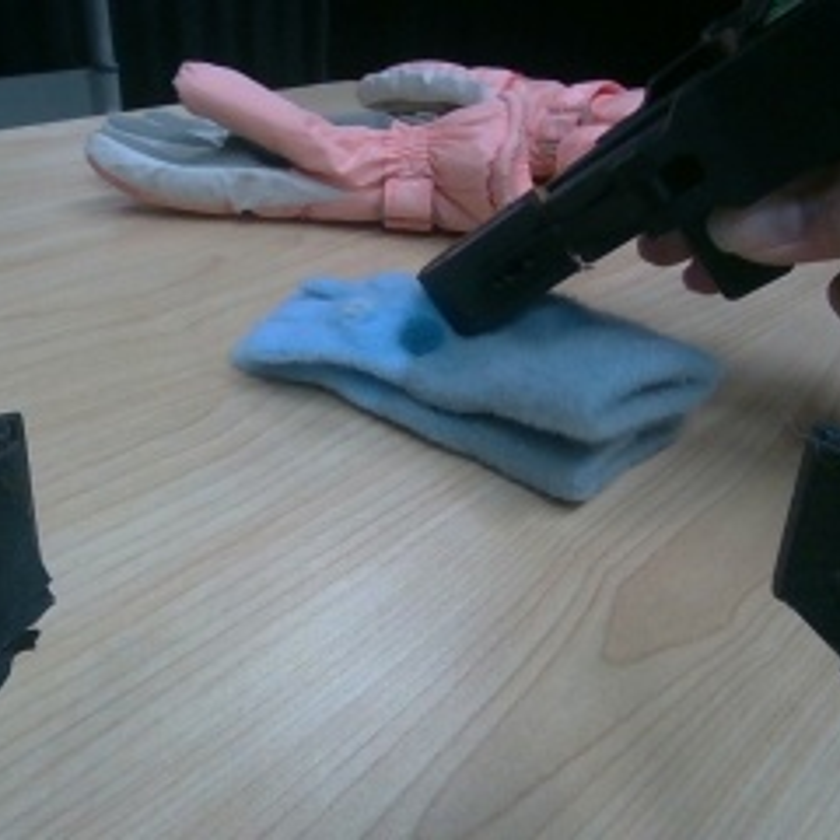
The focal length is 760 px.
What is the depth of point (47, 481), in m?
0.200
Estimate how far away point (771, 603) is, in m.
0.174
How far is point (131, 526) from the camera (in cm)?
18.7
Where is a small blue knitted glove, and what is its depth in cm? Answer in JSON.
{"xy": [561, 393], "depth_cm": 19.5}
